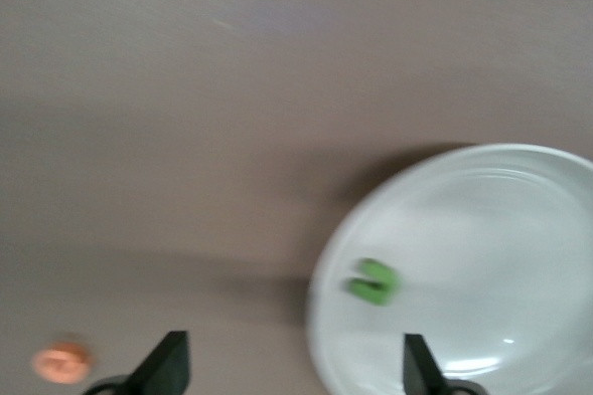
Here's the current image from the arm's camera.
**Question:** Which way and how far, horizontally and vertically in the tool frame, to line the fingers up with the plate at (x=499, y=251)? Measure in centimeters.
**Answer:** right 11.5 / up 2.3

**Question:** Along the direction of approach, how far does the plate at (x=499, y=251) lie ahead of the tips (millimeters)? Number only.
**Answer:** 67

